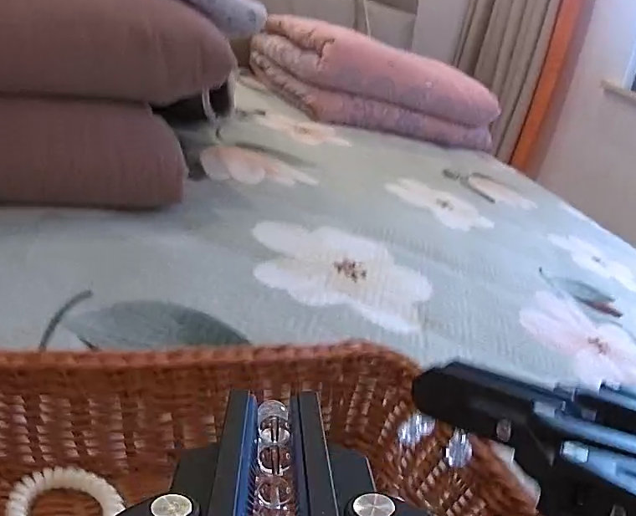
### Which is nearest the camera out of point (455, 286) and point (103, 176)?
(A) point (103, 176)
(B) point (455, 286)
A

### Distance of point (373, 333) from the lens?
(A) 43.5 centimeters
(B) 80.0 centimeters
A

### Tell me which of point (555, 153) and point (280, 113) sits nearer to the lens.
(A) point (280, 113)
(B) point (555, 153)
A

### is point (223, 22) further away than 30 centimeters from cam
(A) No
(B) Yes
B

